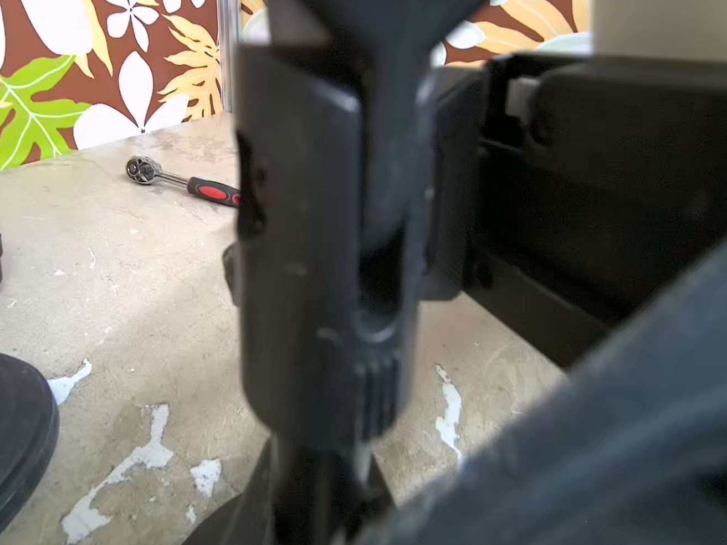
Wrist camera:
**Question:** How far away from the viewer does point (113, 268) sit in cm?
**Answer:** 26.7 cm

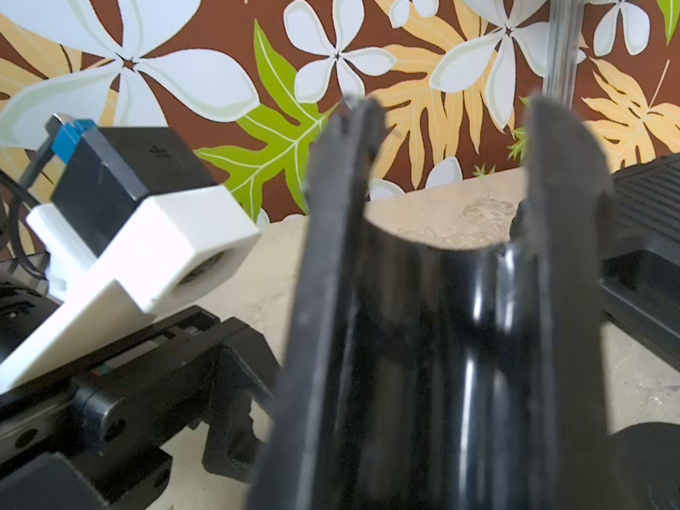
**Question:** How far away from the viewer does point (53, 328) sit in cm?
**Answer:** 15.8 cm

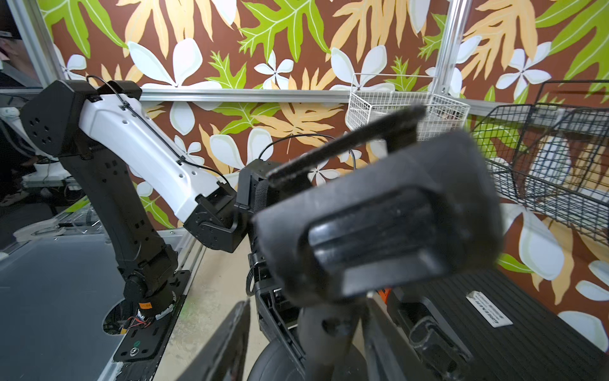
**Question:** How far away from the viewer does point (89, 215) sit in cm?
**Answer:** 78.6 cm

